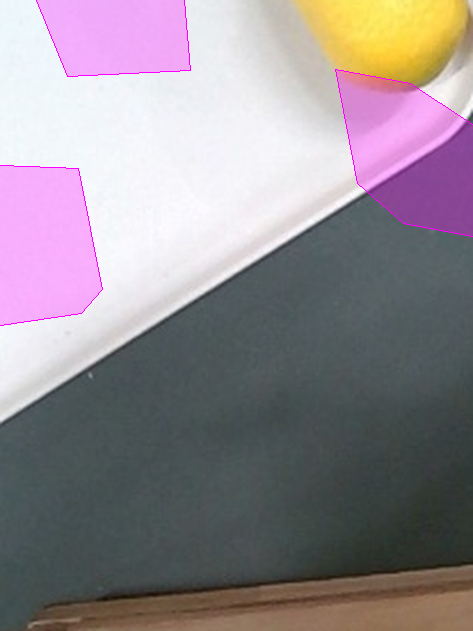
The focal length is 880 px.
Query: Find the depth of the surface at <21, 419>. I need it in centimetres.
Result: 37.0 cm
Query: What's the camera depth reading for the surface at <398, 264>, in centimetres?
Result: 35.8 cm
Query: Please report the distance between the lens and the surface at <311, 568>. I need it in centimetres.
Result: 39.3 cm
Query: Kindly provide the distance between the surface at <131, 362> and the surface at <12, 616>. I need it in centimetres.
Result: 13.4 cm
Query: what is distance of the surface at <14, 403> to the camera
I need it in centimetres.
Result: 36.3 cm
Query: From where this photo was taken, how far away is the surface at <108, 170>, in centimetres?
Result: 34.3 cm
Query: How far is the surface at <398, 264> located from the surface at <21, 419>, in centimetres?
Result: 16.9 cm
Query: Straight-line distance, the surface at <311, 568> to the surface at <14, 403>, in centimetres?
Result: 15.1 cm
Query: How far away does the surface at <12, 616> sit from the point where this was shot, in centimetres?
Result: 39.4 cm
